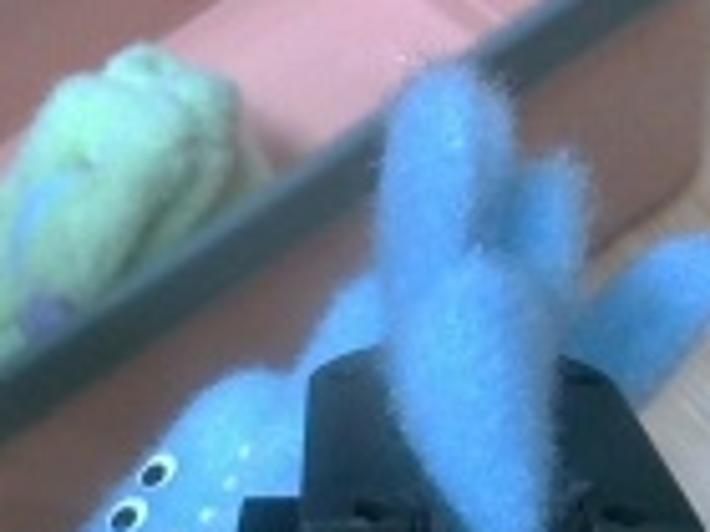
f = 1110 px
As the crow flies, the spot at pixel column 707, row 357 to the green fuzzy glove near column 78, row 210 is 154 millimetres.
As the crow flies, the spot at pixel column 372, row 190 to the spot at pixel column 256, row 7 is 190 millimetres.
As the crow flies, the spot at pixel column 687, row 448 to the spot at pixel column 677, row 114 is 80 millimetres.
As the crow flies, the spot at pixel column 499, row 397 to the spot at pixel column 78, row 195 is 204 millimetres.
Of the green fuzzy glove near column 78, row 210 and the spot at pixel column 372, row 190, the one sitting further away is the green fuzzy glove near column 78, row 210.
The spot at pixel column 78, row 195 appears at a camera distance of 272 millimetres.
